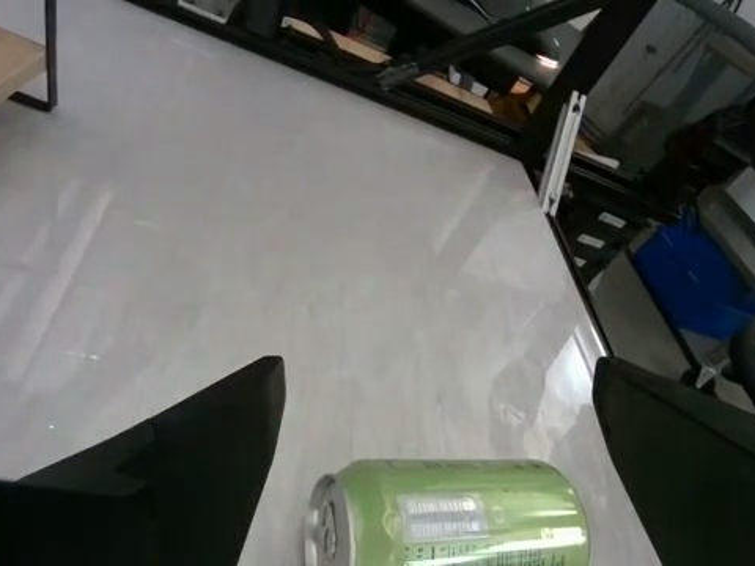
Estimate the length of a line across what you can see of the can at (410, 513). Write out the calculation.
True span ≈ 12.6 cm
Edge pixels: (307, 513), (584, 513)
Apparent span = 584 - 307 = 277 px
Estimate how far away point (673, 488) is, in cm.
8.1
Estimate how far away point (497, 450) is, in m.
0.326
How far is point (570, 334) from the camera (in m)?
0.451
